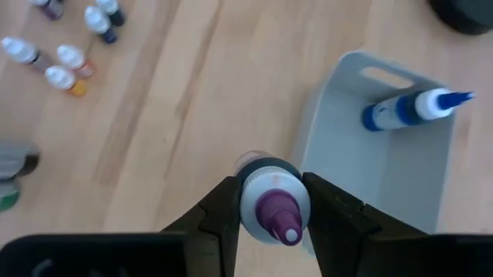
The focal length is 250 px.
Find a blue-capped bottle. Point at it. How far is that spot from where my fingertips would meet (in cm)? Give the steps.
Where the fingertips would meet: pixel (271, 182), depth ~ 10.9 cm
Blue-capped bottle: pixel (404, 111), depth ~ 25.5 cm
Forward = object depth - fingertip depth = 25.5 - 10.9 = 14.6 cm
Right of the fingertips ~ 15.2 cm
Down from the fingertips ~ -4.8 cm
Straight-line distance = sqrt(forward**2 + right**2 + down**2) = sqrt(14.6**2 + 15.2**2 + (-4.8)**2) = 21.6 cm
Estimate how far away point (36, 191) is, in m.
0.244
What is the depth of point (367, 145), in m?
0.313
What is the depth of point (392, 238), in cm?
5.3
